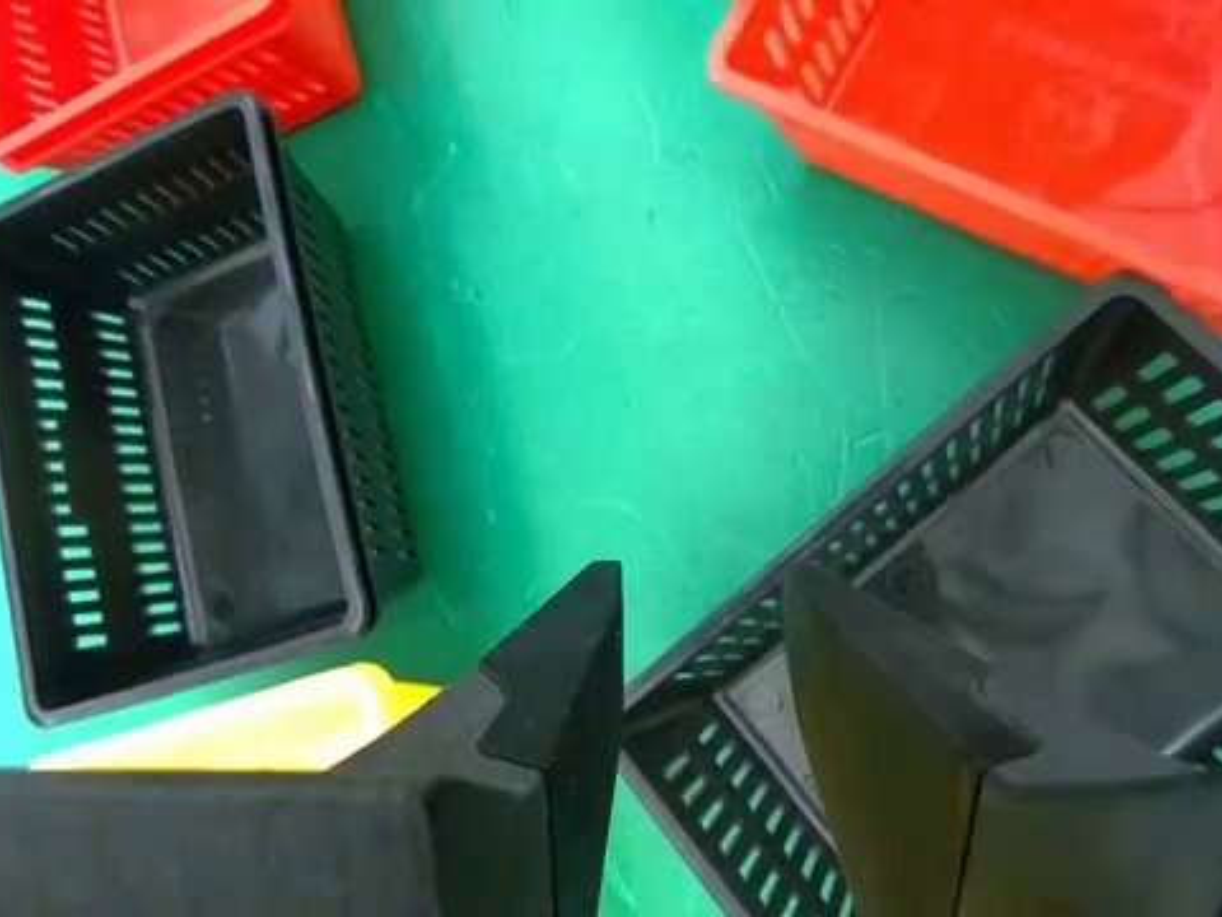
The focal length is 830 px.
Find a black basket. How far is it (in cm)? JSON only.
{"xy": [204, 533], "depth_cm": 28.0}
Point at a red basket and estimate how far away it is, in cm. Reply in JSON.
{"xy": [42, 54], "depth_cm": 27.3}
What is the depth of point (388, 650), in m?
0.264
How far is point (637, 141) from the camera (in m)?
0.257
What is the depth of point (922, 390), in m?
0.228
